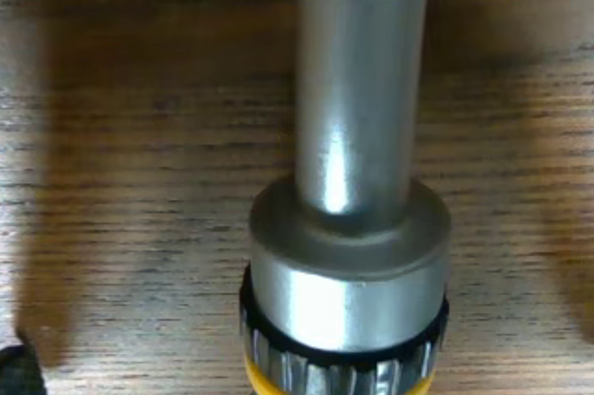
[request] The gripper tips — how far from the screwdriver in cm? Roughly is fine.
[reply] 4 centimetres.
